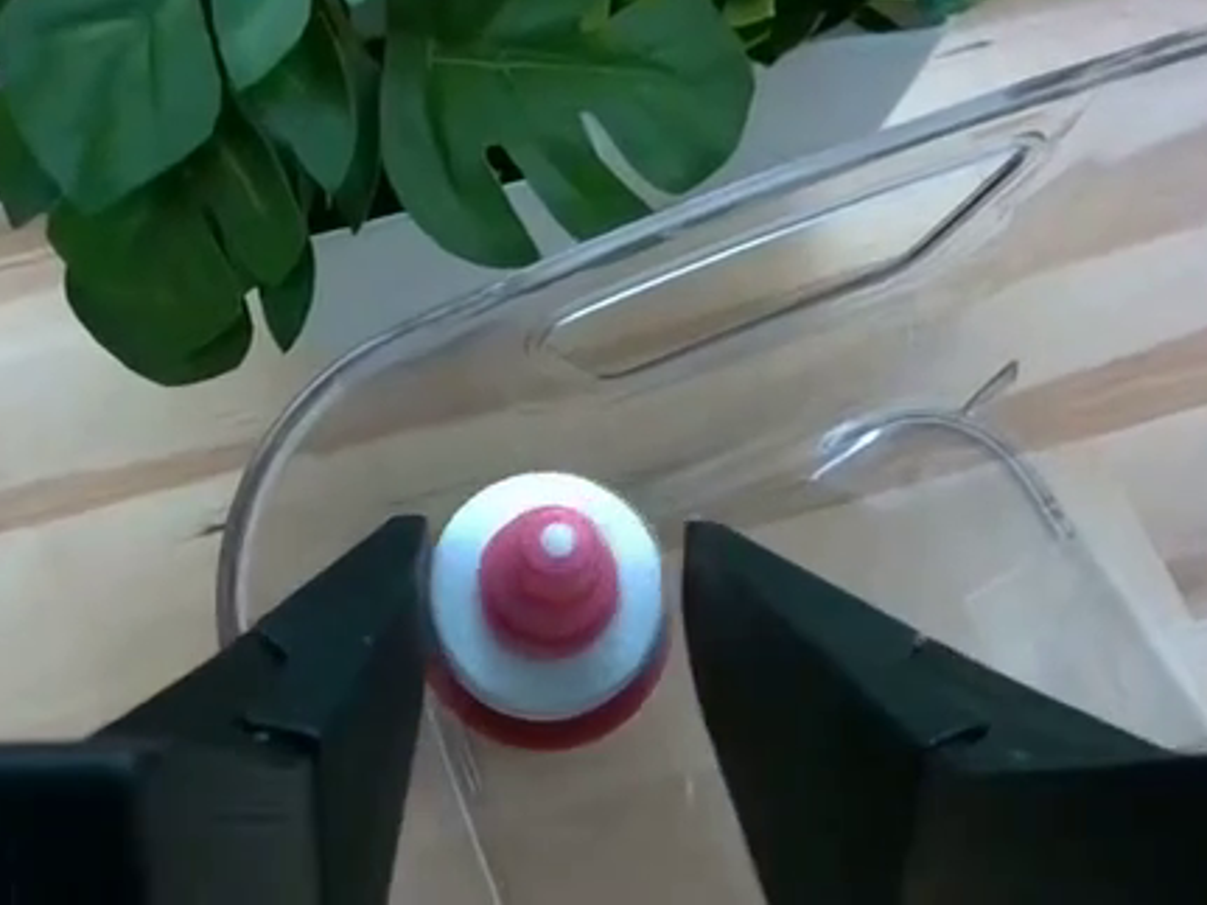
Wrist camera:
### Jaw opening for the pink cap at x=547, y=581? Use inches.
About 0.6 in across.

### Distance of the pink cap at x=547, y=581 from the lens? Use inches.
I'd say 3.7 in.

